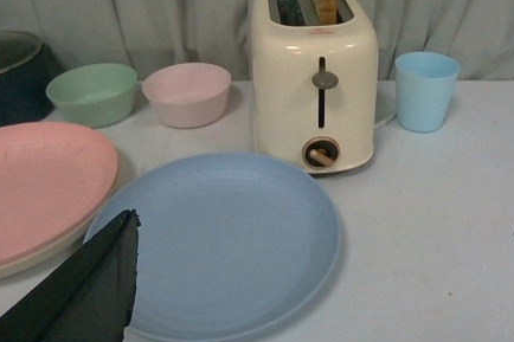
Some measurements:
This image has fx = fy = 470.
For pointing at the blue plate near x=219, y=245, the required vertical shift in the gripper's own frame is down.
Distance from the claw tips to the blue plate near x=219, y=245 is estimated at 34.9 centimetres.
